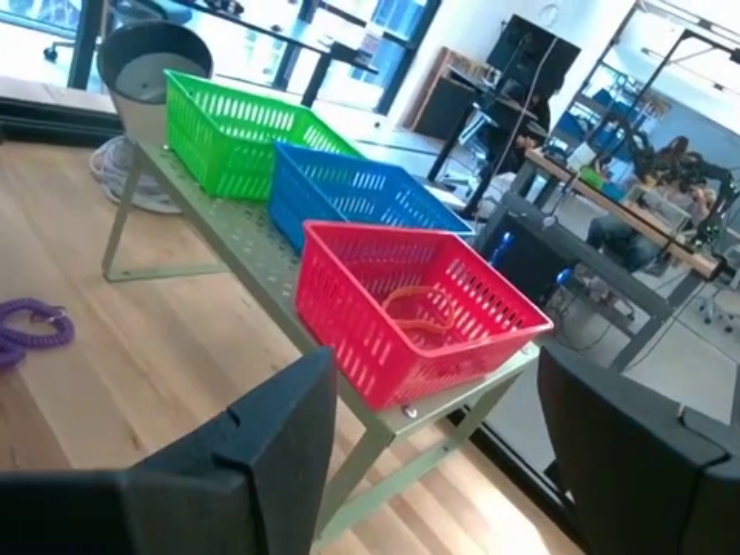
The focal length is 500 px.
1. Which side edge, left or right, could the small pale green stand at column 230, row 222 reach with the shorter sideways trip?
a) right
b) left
b
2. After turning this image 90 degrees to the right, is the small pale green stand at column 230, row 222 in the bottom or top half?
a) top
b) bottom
a
